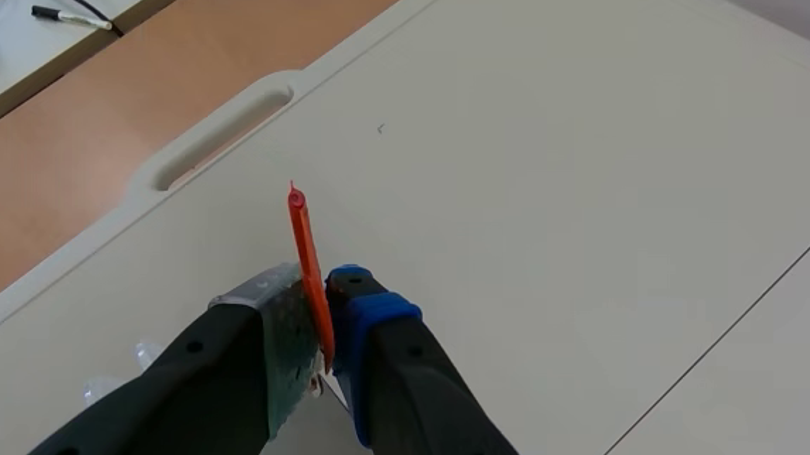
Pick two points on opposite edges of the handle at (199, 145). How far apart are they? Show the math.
Physical size ~ 13.2 cm
Endpoints: (125, 199), (297, 75)
Apparent size = sqrt((297 - 125)**2 + (199 - 75)**2) = 212 px
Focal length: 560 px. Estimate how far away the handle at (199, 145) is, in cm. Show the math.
Depth = focal length * physical size / apparent size = 560 * 13.2 / 212 = 34.9 cm
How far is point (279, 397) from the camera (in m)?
0.113
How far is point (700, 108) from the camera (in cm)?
29.9
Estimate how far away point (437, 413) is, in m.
0.074
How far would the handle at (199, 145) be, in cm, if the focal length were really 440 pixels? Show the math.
Depth = focal length * physical size / apparent size = 440 * 13.2 / 212 = 27.4 cm
